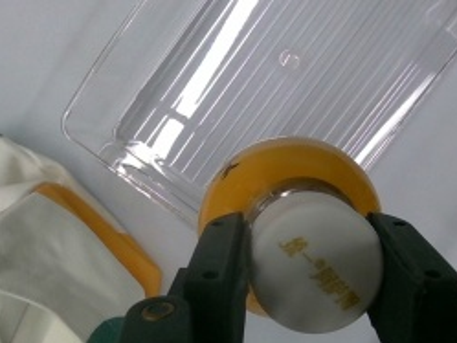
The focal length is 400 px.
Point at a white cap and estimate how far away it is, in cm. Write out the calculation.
Location: (314, 241)
Edges: (316, 193), (316, 332)
Apparent size = 332 − 193 = 139 px
True size ≈ 3.2 cm
Distance from the camera = focal length × true size / apparent size = 400 × 3.2 / 139 = 9.2 cm
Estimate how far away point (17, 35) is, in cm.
28.0
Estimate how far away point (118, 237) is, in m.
0.293
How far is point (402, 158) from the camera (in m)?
0.308
